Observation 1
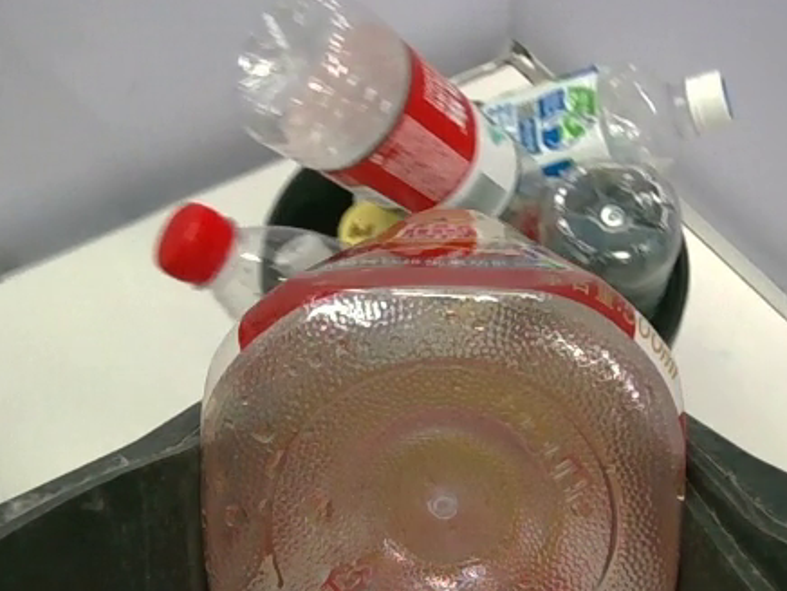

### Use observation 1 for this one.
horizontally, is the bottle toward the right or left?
right

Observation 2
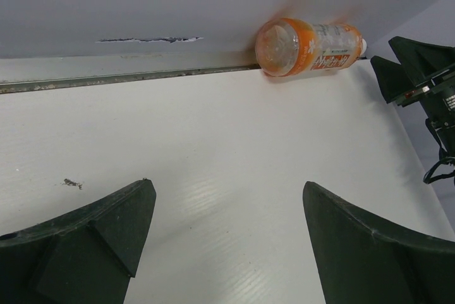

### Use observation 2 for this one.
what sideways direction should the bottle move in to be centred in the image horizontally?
left

